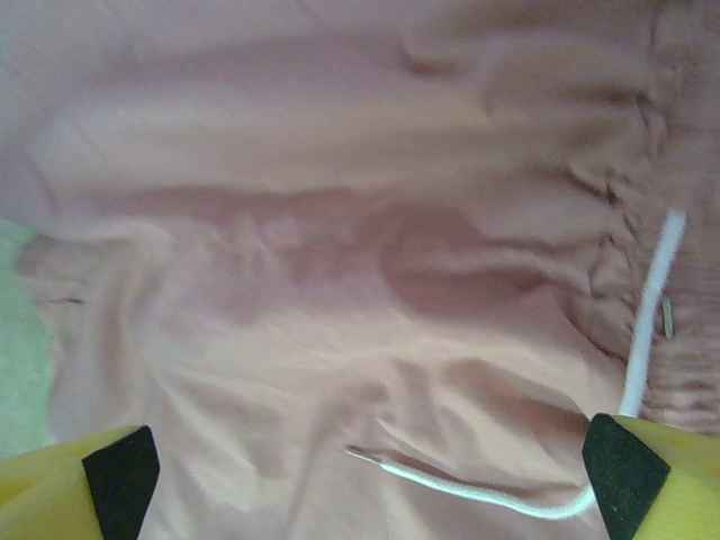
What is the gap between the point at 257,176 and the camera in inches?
10.27

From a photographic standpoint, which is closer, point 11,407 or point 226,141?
point 226,141

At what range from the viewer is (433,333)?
21.0cm

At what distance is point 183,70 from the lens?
286 millimetres

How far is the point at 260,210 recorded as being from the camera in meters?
0.261

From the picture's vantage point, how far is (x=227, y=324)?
0.278 meters

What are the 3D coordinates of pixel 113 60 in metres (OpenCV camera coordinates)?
(-0.187, -0.157, 0.323)

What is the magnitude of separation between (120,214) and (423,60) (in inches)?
9.68

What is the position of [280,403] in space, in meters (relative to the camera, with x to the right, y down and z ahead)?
(-0.049, 0.079, 0.261)

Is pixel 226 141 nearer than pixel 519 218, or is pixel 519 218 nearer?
pixel 519 218

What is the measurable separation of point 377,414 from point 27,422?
0.392 meters

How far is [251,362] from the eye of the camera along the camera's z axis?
270 mm

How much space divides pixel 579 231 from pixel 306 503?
0.210m

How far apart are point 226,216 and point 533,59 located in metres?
0.190

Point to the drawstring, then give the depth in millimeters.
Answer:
(647, 326), 168 millimeters

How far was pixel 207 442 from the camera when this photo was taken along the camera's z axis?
0.965ft

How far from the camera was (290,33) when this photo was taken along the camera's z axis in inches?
9.58

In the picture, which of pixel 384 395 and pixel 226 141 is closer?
pixel 384 395
